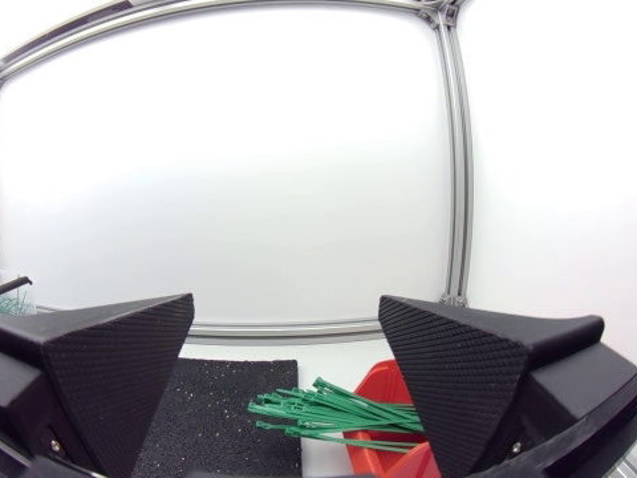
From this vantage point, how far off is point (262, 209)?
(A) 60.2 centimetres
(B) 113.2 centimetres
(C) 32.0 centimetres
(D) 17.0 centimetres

A

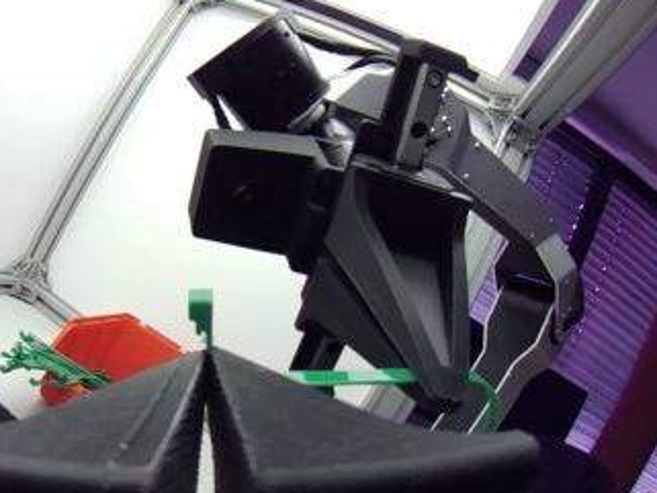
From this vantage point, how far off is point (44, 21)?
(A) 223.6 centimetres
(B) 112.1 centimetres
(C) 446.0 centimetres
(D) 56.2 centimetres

D

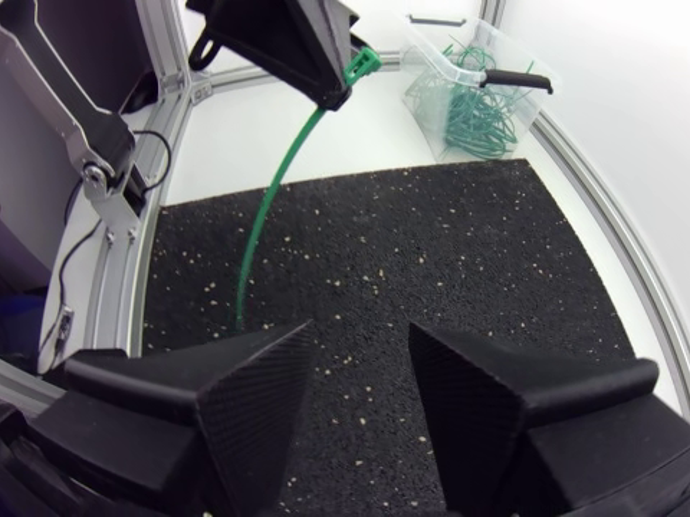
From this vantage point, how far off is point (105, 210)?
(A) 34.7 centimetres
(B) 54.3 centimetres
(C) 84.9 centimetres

A

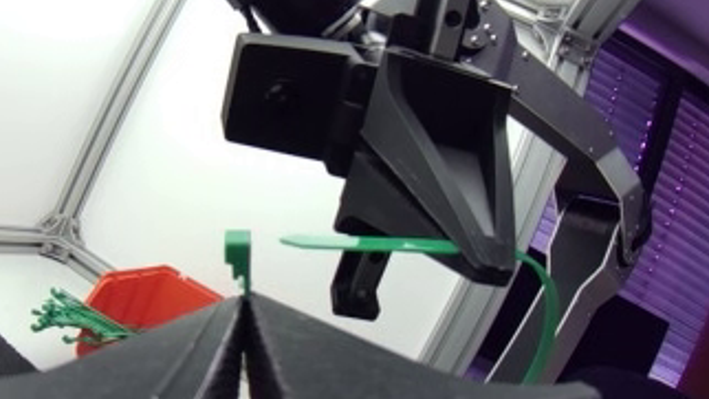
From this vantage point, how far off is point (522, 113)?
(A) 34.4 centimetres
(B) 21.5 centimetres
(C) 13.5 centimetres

A

